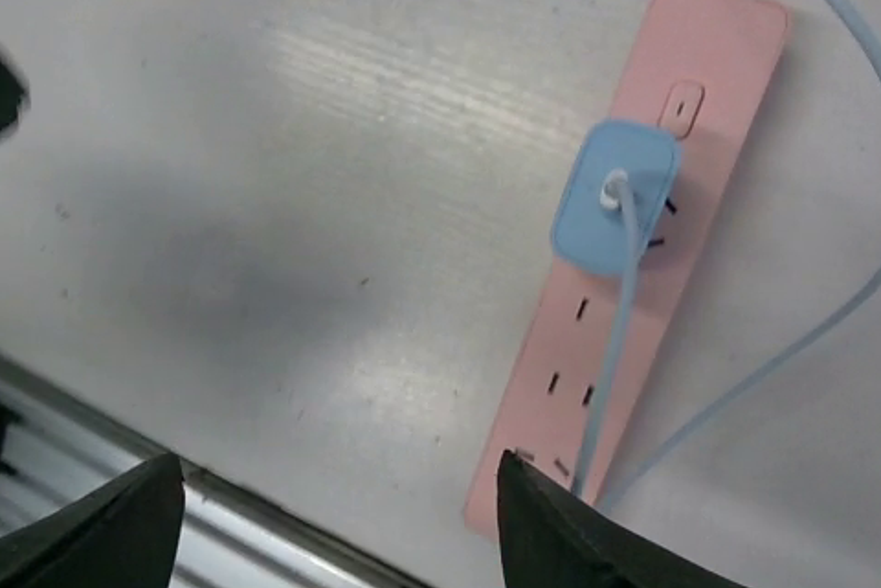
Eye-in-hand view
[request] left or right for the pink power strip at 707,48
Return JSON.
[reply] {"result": "right"}
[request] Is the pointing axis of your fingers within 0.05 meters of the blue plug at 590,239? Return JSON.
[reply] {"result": false}
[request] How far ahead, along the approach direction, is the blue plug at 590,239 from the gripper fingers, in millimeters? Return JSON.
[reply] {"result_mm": 85}
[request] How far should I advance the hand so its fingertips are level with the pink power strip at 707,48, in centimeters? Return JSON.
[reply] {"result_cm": 14.9}
